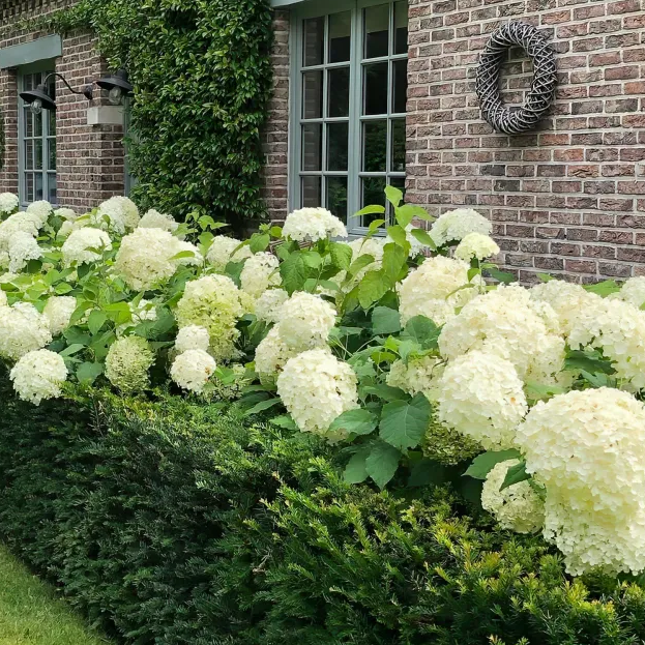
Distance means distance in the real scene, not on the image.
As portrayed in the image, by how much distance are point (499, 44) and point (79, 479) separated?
3.35 meters

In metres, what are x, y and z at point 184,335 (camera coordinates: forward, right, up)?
(4.20, -0.49, -0.05)

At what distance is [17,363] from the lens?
462 centimetres

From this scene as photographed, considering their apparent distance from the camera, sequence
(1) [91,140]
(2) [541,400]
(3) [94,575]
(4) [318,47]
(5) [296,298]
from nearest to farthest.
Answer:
1. (2) [541,400]
2. (5) [296,298]
3. (3) [94,575]
4. (4) [318,47]
5. (1) [91,140]

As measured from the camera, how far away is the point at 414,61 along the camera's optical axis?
700 centimetres

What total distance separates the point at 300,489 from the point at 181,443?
0.58 m

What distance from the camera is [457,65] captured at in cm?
671

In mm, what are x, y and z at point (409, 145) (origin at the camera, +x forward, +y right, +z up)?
(7084, 519, 1062)

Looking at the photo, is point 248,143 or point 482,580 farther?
point 248,143

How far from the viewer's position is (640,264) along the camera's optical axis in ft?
18.8

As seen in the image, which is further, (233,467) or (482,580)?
(233,467)

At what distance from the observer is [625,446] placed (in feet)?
8.13

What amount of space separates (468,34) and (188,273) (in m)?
2.59

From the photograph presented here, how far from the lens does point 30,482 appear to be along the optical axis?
5030mm

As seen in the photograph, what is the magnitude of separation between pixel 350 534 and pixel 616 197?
11.0 feet

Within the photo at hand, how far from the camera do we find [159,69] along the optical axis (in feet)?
30.2

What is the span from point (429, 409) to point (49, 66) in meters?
10.3

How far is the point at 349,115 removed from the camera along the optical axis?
7.85m

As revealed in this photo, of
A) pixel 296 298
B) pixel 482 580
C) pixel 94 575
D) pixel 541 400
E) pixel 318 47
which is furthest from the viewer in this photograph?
pixel 318 47

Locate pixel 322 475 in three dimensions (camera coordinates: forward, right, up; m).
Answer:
(3.19, 0.00, -0.41)

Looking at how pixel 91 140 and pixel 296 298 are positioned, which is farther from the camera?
pixel 91 140

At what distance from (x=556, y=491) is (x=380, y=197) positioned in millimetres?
5432

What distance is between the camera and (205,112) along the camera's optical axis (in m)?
8.65
